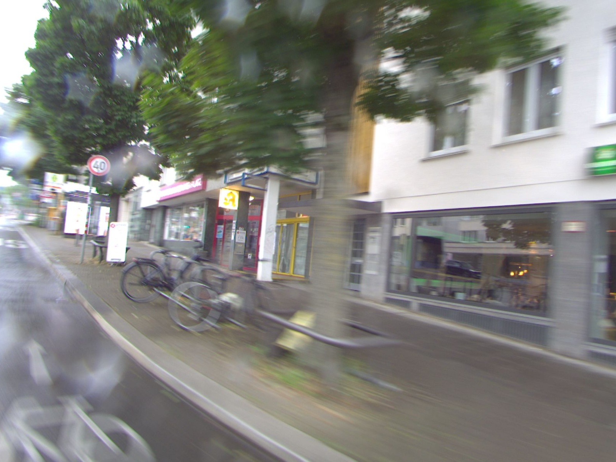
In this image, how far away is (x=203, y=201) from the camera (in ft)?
62.7

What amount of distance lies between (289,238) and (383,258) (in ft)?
17.7

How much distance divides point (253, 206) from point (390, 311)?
9.79m

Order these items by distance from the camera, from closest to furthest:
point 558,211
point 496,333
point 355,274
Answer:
1. point 558,211
2. point 496,333
3. point 355,274

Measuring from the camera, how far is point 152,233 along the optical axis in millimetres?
26467

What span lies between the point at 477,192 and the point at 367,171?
3.73 meters

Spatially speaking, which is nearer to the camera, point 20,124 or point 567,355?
point 567,355

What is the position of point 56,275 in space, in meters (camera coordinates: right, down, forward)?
(-6.31, 1.08, 9.74)

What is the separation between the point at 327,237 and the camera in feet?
14.0

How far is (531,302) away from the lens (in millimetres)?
14704

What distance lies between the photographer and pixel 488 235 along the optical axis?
40.0ft

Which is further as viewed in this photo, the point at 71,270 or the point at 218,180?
the point at 71,270

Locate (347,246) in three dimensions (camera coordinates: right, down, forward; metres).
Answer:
(0.46, 0.17, 4.33)

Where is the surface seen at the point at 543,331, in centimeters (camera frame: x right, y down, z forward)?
(451, 185, 708)

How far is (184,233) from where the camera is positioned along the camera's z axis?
21352 mm

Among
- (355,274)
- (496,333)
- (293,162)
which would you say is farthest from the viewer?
(355,274)

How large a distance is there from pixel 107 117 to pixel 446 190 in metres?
12.0

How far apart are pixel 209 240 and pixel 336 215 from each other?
49.9ft

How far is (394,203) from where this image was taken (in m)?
10.5

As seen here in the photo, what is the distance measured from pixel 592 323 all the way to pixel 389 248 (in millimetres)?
5004

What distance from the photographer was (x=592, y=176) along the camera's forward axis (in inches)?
258

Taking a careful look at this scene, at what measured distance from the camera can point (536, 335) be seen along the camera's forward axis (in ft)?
23.5

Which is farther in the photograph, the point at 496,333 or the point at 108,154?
the point at 108,154
